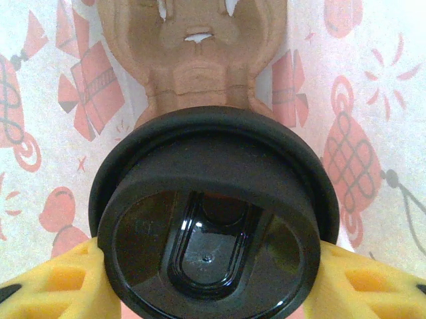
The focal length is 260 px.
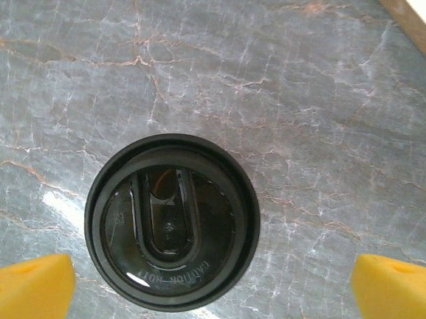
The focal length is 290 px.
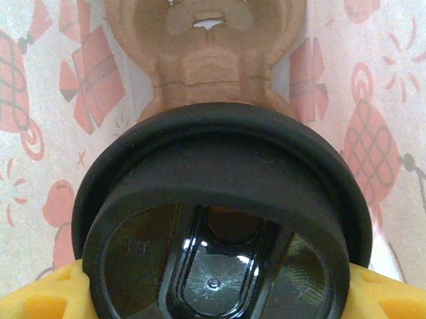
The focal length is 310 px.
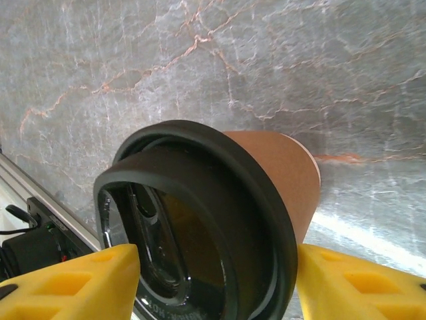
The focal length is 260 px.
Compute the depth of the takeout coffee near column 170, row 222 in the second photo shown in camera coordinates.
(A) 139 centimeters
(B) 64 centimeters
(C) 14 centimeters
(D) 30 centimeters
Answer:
(C)
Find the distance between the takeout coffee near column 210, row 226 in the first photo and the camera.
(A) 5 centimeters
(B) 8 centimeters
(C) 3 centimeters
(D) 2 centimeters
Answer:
(B)
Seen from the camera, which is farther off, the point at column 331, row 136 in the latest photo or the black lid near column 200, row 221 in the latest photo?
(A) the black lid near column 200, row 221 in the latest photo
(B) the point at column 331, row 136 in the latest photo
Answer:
(B)
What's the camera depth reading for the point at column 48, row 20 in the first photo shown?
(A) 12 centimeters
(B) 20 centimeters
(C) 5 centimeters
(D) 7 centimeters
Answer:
(A)
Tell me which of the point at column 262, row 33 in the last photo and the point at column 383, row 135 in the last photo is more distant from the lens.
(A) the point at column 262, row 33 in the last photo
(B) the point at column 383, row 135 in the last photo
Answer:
(A)
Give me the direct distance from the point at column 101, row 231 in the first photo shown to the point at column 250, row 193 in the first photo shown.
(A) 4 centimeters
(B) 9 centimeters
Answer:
(A)
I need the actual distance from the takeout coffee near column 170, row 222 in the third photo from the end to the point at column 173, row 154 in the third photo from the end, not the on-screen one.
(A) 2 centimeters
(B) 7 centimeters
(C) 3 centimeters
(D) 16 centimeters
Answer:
(C)
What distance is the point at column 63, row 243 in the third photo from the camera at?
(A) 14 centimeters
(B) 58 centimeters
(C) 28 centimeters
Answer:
(A)
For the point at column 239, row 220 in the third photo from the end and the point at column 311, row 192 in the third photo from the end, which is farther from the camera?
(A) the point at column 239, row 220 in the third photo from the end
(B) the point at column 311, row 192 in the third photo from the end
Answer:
(B)
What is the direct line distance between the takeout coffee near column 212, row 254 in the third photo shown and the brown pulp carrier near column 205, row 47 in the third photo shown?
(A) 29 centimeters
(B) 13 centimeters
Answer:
(B)
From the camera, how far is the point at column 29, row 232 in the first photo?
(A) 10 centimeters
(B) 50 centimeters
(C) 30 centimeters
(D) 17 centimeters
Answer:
(A)
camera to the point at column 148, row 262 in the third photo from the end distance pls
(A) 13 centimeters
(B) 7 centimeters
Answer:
(A)
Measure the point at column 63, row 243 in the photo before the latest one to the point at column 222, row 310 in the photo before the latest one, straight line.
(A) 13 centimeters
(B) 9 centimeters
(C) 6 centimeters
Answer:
(B)
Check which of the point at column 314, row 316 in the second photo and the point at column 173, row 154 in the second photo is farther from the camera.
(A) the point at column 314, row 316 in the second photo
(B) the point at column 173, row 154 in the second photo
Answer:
(A)
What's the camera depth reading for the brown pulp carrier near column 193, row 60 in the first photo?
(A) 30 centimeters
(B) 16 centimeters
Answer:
(B)
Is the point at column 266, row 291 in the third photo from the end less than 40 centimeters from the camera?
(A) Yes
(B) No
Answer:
(A)
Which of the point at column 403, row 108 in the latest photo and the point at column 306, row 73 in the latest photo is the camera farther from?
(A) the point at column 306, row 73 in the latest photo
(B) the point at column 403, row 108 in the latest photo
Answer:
(A)
